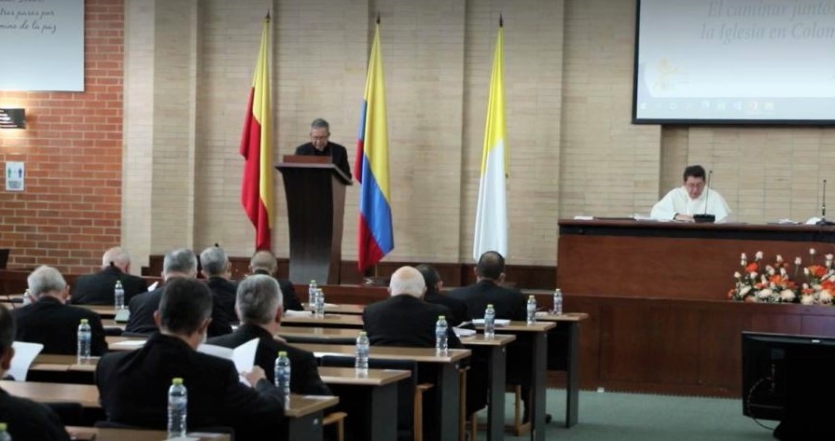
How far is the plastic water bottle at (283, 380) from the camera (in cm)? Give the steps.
Edges: (286, 351), (285, 408)
Actual size ~ 22.8 cm
Size in the image = sqrt((286 - 285)**2 + (408 - 351)**2) = 57 px
Focal length ~ 1310 px
Depth = focal length * actual size / size in the image = 1310 * 22.8 / 57 = 524.0 cm
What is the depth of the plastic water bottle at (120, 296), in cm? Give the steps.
Edges: (118, 279), (119, 309)
Actual size ~ 22.8 cm
Size in the image = sqrt((119 - 118)**2 + (309 - 279)**2) = 30 px
Depth = focal length * actual size / size in the image = 1310 * 22.8 / 30 = 995.6 cm
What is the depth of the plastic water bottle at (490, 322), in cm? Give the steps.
Edges: (489, 303), (489, 337)
Actual size ~ 22.2 cm
Size in the image = 337 - 303 = 34 px
Depth = focal length * actual size / size in the image = 1310 * 22.2 / 34 = 855.4 cm
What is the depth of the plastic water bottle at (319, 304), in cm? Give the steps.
Edges: (320, 288), (318, 318)
Actual size ~ 23.2 cm
Size in the image = sqrt((320 - 318)**2 + (318 - 288)**2) = 30 px
Depth = focal length * actual size / size in the image = 1310 * 23.2 / 30 = 1013.1 cm
